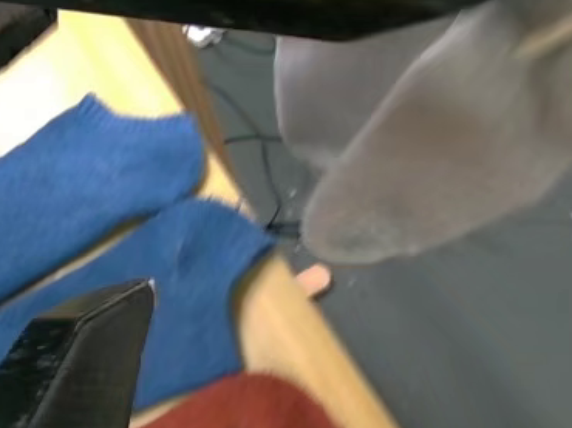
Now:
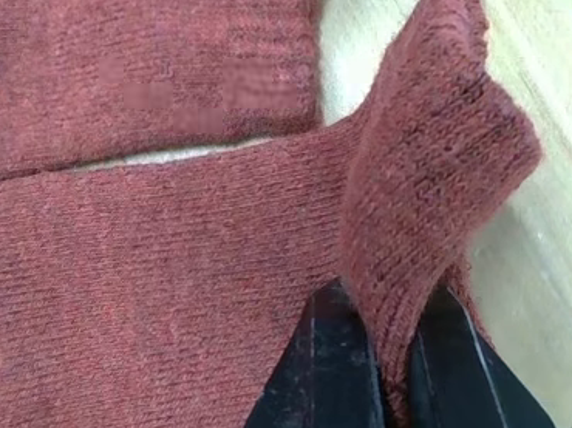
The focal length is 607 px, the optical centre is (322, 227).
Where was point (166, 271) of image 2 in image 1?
out of view
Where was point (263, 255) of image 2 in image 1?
out of view
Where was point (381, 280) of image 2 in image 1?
out of view
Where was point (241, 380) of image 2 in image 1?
out of view
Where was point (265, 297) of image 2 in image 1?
out of view
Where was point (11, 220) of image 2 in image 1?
out of view
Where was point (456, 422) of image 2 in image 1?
on the gripper
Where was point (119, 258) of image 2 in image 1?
out of view
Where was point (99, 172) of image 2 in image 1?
out of view
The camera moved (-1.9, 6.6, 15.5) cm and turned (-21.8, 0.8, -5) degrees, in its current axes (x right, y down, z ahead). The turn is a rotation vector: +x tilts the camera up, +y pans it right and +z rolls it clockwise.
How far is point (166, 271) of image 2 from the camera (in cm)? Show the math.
In image 1: out of view, so can't triangulate
Depth ≈ 10.5 cm
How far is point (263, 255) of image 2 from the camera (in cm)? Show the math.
In image 1: out of view, so can't triangulate
Depth ≈ 10.3 cm
